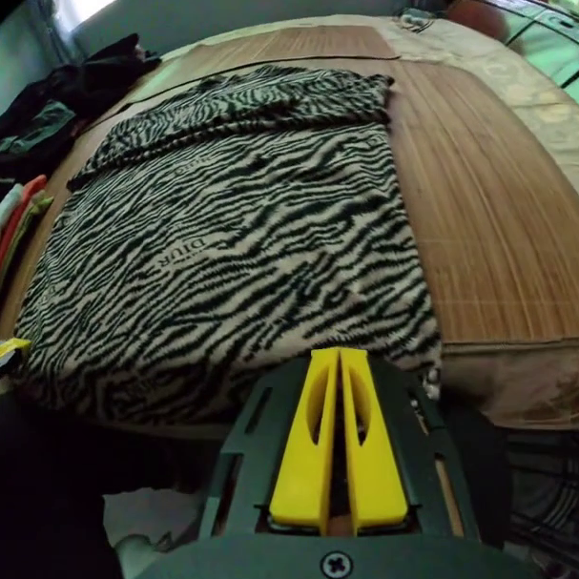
Operator: Give me the difference in range between the spot at pixel <265, 159> and the spot at pixel <427, 374>, the first being farther. Round it. Don't use digits.
Robot: Fifteen centimetres.
Operator: Going by depth from the camera, is the spot at pixel <487, 259> the nearer one relative to the spot at pixel <342, 130>? (yes/no)
Robot: Yes.
Operator: Next, the distance between the spot at pixel <514, 391> and the spot at pixel <342, 130>. Round it. Don't use digits.
Robot: Thirty-seven centimetres.
Operator: what depth is the spot at pixel <514, 391> at
Round it. Don't use digits.
Robot: Seventeen centimetres.
Operator: Camera-to-spot at pixel <409, 360> range? Round it. Don't use digits.
Robot: Eighteen centimetres.
Operator: Let me check the distance from the spot at pixel <487, 259> to the spot at pixel <427, 374>. Round it. Don't use digits.
Robot: Thirteen centimetres.
Operator: Can you measure the spot at pixel <279, 333> to the spot at pixel <265, 159>? Round it. Don't use digits.
Robot: Twenty-three centimetres.
